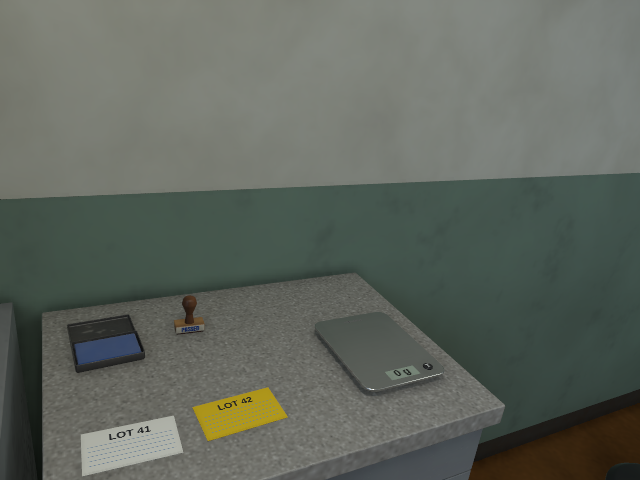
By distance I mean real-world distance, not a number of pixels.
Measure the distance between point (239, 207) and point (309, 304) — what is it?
0.259 meters

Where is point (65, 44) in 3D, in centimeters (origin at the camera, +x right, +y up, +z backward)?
(-41.5, 31.9, -84.4)

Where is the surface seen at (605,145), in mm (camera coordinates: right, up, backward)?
(854, 283, -1548)

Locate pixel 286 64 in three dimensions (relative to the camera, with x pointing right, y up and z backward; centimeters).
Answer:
(-6.6, 34.6, -102.0)

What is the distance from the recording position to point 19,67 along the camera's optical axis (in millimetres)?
829

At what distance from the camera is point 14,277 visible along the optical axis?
3.112 ft

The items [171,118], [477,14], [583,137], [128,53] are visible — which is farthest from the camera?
[583,137]

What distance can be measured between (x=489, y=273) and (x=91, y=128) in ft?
3.746

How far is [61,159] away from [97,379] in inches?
15.18

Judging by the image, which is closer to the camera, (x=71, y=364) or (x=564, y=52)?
(x=71, y=364)

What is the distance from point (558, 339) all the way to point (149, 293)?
145.3 cm

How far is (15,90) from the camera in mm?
838

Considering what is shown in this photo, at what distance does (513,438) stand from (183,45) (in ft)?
5.976

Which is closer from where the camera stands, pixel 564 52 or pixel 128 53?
pixel 128 53

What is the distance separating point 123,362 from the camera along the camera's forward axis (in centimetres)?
87.6

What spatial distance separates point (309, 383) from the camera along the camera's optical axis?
0.881 m

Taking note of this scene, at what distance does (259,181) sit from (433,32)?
0.505m

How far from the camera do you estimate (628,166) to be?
5.373ft

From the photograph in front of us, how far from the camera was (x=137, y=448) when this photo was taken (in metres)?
0.710

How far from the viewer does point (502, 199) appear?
143.9 cm

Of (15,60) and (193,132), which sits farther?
(193,132)

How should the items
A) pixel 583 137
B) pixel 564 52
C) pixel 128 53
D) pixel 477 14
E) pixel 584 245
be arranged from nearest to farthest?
pixel 128 53, pixel 477 14, pixel 564 52, pixel 583 137, pixel 584 245

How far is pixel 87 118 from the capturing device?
2.956ft
